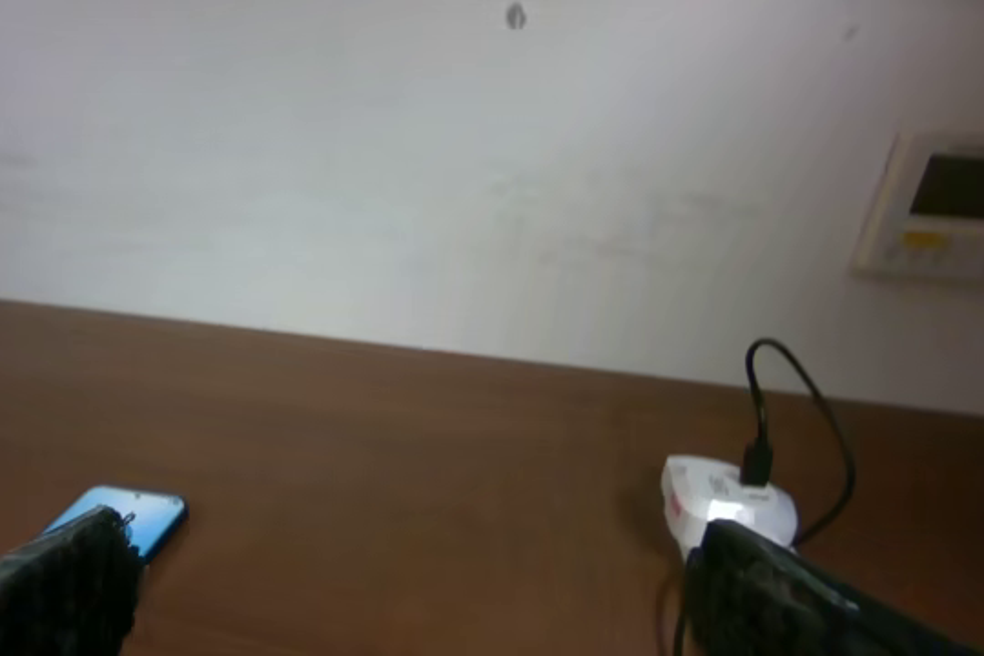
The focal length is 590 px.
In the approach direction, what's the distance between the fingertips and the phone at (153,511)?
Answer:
Around 22.9 cm
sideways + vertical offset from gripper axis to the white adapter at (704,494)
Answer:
Right 17.4 cm, down 17.2 cm
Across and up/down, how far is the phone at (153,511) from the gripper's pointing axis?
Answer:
Left 17.5 cm, down 20.0 cm
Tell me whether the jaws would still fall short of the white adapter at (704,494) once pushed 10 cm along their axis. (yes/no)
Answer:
Yes
